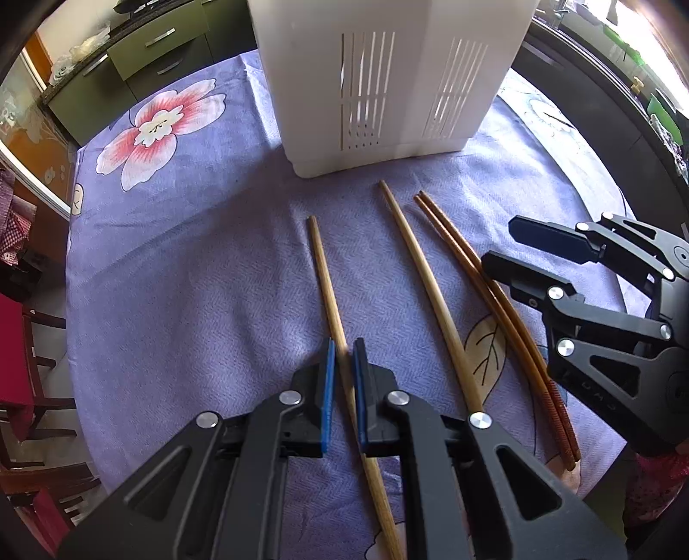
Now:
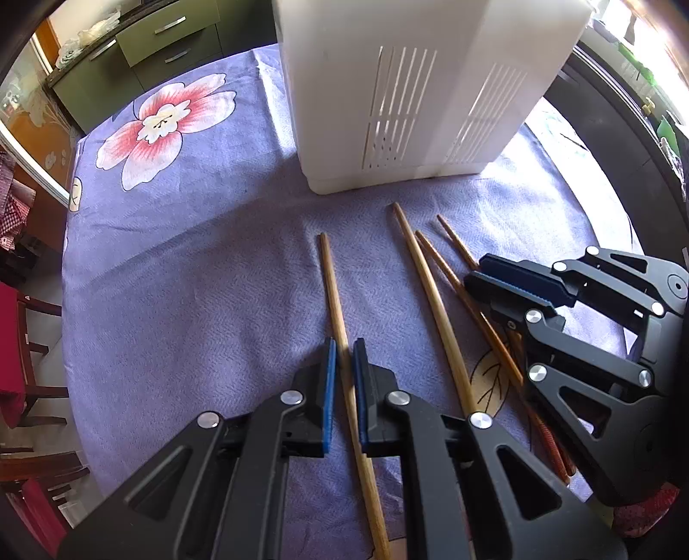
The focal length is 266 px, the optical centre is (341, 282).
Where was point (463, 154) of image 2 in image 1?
[439, 130]
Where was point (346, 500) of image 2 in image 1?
[342, 480]
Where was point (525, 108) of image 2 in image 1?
[494, 80]
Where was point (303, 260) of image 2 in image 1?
[291, 240]
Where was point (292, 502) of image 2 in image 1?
[287, 481]
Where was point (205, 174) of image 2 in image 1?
[199, 169]
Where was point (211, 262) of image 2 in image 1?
[205, 248]
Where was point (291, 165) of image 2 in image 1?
[278, 154]
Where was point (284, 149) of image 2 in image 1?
[271, 140]
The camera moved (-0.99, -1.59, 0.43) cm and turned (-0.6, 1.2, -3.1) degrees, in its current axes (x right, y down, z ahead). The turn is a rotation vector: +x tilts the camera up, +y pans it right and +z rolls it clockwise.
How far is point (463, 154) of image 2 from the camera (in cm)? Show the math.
Same point in image 1: (439, 130)
Lens distortion: too large to triangulate
Depth by eye ~ 13.9 cm
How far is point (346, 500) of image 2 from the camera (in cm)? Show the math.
Same point in image 1: (342, 480)
Lens distortion: too large to triangulate
Depth by eye ~ 10.6 cm
